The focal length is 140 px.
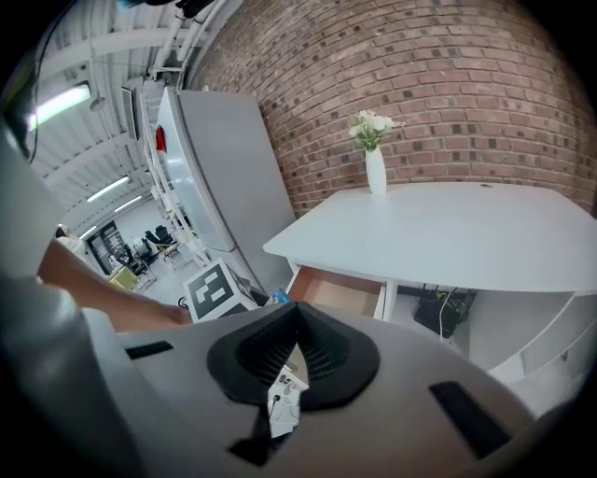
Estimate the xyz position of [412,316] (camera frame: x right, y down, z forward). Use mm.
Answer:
(719, 510, 691)

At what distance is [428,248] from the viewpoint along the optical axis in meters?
0.206

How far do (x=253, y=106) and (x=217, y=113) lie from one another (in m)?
0.276

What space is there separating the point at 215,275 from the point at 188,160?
592mm

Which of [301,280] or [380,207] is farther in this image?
[301,280]

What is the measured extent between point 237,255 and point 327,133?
79.9cm

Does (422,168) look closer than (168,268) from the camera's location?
Yes

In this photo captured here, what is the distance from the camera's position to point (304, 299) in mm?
516

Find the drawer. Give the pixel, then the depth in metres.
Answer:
(340, 291), 0.464 metres

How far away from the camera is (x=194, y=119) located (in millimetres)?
444

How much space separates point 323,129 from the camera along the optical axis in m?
0.662

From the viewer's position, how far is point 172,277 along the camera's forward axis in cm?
255.8

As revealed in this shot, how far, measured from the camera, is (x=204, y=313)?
0.132 m

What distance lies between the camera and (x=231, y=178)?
0.638 m

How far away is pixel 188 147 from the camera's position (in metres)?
0.455

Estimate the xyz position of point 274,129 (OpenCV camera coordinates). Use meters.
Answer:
(-0.164, -0.710, 0.815)

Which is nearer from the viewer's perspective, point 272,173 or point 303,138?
point 303,138

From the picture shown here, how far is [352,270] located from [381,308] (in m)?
0.180
